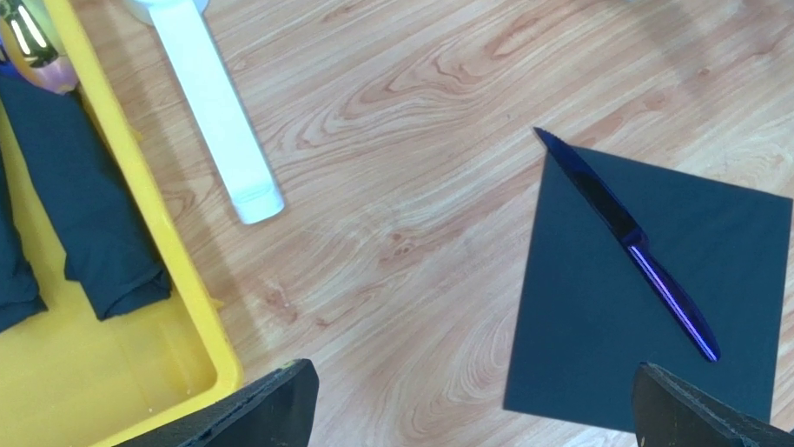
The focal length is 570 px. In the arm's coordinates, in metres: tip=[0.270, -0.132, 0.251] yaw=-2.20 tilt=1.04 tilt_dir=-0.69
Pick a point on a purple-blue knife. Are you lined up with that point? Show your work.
Purple-blue knife: at (633, 242)
Where the gripper would land if lowered vertically: (436, 389)
Gap right in the picture ≈ 0.143 m
Gap up in the picture ≈ 0.109 m
Picture right, in the arm's axes = (cos(yaw), sin(yaw)) = (cos(-2.20), sin(-2.20)) = (-0.589, -0.808)
Picture up, in the arm's axes = (-sin(yaw), cos(yaw)) = (0.808, -0.589)
Move = gap right × picture right + gap up × picture up = 0.143 × (-0.589, -0.808) + 0.109 × (0.808, -0.589) = (0.004, -0.180) m
New position = tip + move = (0.270, -0.132) + (0.004, -0.180) = (0.274, -0.312) m
Distance to move = √(0.004² + (-0.180)²) = 0.180 m
Lined up (within 0.02 m)? 0.180 ≥ 0.02, so no
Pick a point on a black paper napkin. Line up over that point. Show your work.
Black paper napkin: at (664, 319)
Where the gripper would land if lowered vertically: (436, 389)
Gap right in the picture ≈ 0.167 m
Gap up in the picture ≈ 0.053 m
Picture right, in the arm's axes = (cos(yaw), sin(yaw)) = (cos(-2.20), sin(-2.20)) = (-0.589, -0.808)
Picture up, in the arm's axes = (-sin(yaw), cos(yaw)) = (0.808, -0.589)
Move = gap right × picture right + gap up × picture up = 0.167 × (-0.589, -0.808) + 0.053 × (0.808, -0.589) = (-0.056, -0.166) m
New position = tip + move = (0.270, -0.132) + (-0.056, -0.166) = (0.214, -0.298) m
Distance to move = √((-0.056)² + (-0.166)²) = 0.175 m
Lined up already (within 0.02 m)? 0.175 ≥ 0.02, so no
